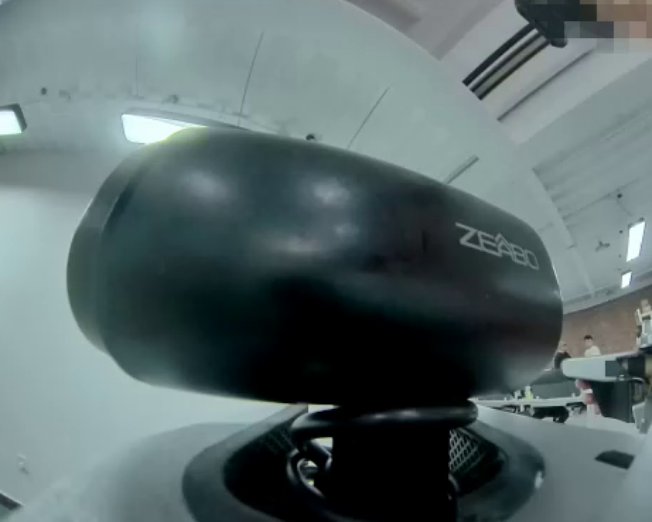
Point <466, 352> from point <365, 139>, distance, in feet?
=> 5 feet
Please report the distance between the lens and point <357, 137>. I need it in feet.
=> 5 feet
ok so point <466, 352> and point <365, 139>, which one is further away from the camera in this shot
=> point <365, 139>
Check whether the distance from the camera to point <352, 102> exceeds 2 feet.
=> yes
